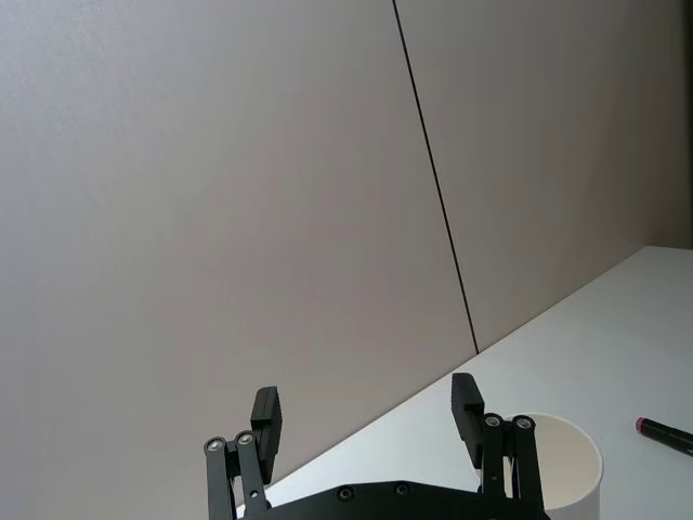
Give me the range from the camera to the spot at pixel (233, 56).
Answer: 416 mm, roughly.
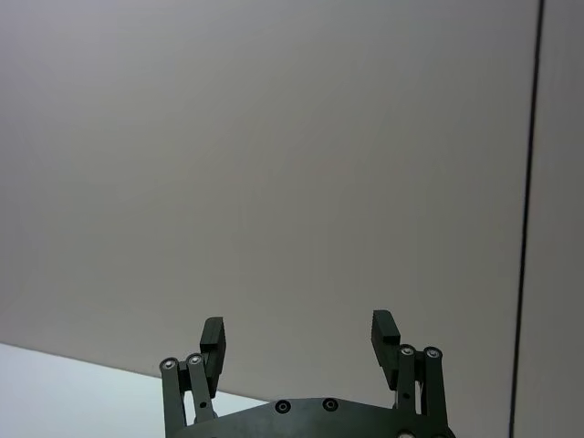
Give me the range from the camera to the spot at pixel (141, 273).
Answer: 520 mm, roughly.
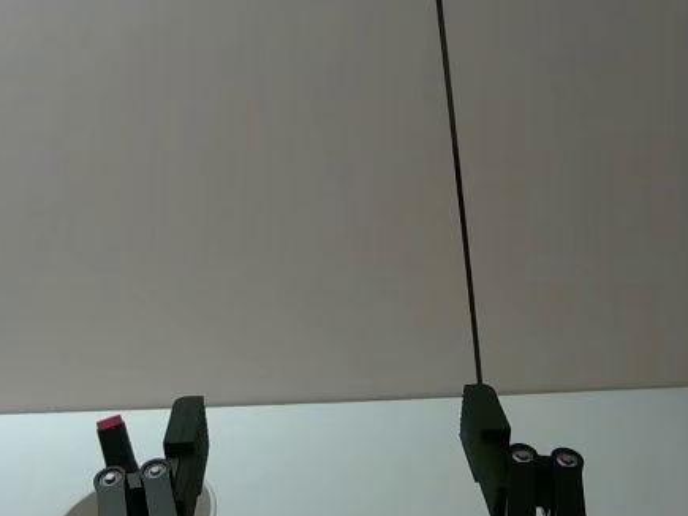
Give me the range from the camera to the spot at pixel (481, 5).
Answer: 424 mm, roughly.
